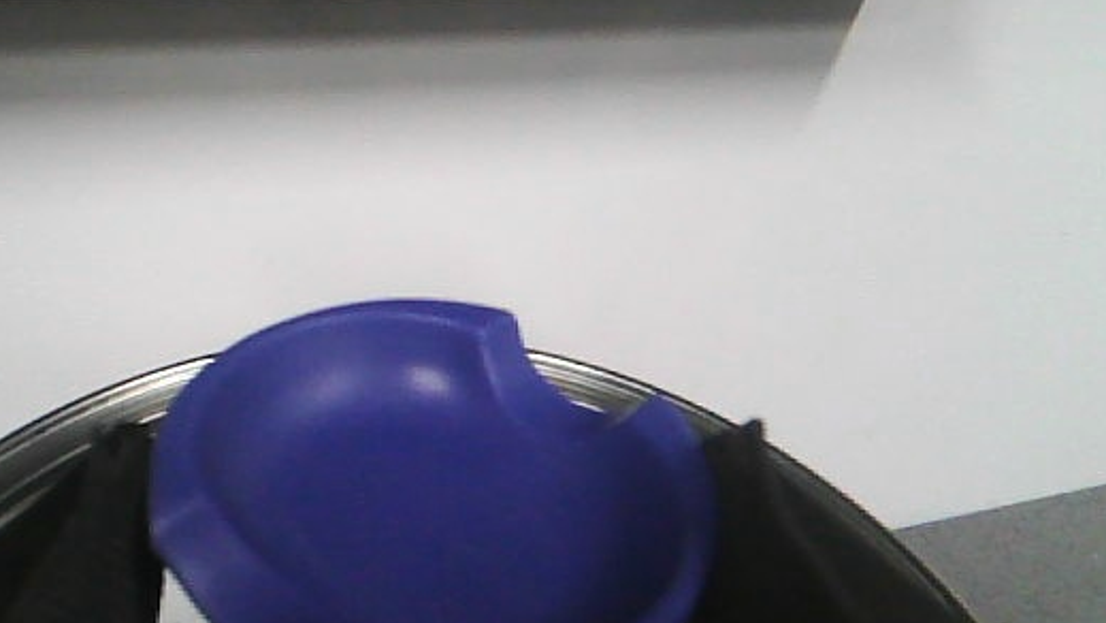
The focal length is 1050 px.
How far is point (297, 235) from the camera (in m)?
0.41
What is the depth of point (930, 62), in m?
0.48
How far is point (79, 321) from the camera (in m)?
0.39
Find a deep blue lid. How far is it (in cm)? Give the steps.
Position in the image: (420, 536)
Opposite edges: (152, 510), (712, 510)
Apparent size = 712 - 152 = 560 px
Actual size ≈ 5.5 cm
Depth = focal length * actual size / apparent size = 1050 * 5.5 / 560 = 10.3 cm
